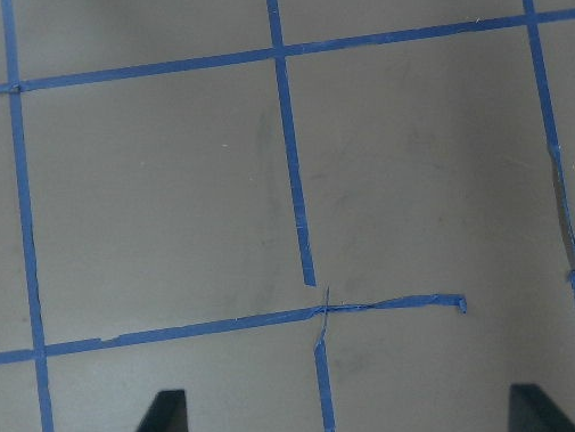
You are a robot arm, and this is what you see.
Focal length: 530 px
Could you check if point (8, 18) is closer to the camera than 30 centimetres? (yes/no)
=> no
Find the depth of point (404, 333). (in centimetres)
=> 47 centimetres
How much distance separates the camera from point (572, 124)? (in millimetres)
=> 470 millimetres
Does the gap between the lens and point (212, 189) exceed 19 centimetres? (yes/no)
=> yes
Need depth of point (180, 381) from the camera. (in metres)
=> 0.47 metres
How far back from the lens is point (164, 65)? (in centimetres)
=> 48 centimetres
